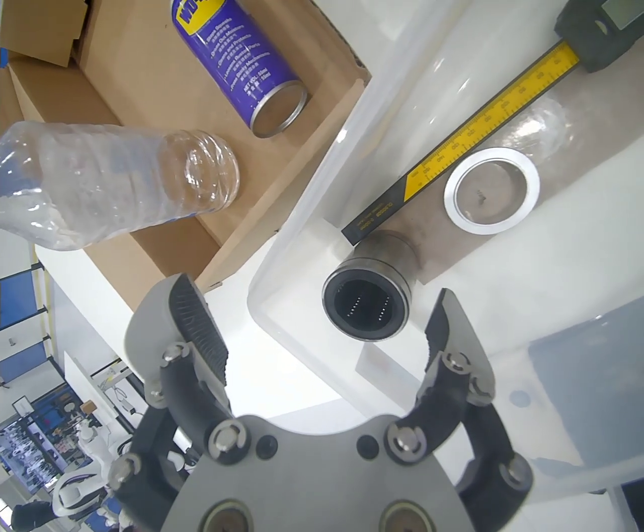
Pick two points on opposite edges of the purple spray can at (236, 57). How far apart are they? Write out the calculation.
True size ≈ 4.0 cm
Edges: (211, 76), (265, 36)
Size in pixels = √((265 − 211)² + (76 − 36)²) = 67 px
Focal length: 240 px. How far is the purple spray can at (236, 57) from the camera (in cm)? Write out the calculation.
Distance = focal length × true size / size in pixels = 240 × 4.0 / 67 = 14.3 cm
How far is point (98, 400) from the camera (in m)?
1.724
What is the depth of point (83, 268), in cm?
43.9
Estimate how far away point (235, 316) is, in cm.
30.5
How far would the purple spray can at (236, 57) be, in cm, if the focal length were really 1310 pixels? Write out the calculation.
Distance = focal length × true size / size in pixels = 1310 × 4.0 / 67 = 78.2 cm
